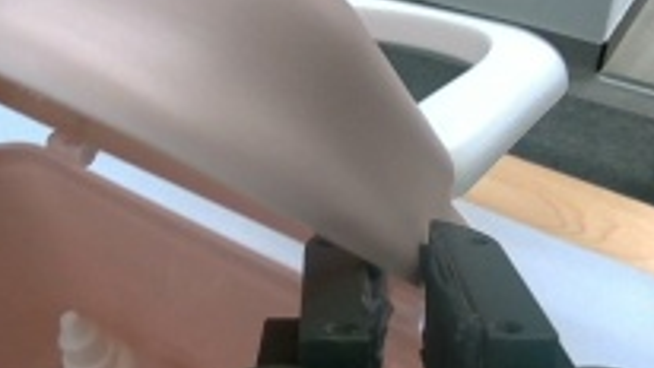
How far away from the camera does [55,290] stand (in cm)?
33.1

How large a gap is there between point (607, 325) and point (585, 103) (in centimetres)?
133.8

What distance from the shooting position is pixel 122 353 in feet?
0.952

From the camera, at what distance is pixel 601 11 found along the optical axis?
1616mm

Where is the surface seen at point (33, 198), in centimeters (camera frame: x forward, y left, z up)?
(29.3, 12.4, -0.6)

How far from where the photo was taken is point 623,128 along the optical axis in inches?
59.26

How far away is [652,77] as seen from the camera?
64.23 inches

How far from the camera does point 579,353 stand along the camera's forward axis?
335 millimetres

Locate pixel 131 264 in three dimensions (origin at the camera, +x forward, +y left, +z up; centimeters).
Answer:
(29.2, 8.2, -3.5)

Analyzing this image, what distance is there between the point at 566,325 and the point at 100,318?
236 mm

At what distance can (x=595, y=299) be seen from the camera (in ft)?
1.186

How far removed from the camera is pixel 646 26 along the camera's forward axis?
180.3 centimetres

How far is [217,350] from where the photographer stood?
29.6 centimetres

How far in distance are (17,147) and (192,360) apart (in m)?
0.120

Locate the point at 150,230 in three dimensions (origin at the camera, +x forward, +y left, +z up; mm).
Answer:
(267, 68, -18)
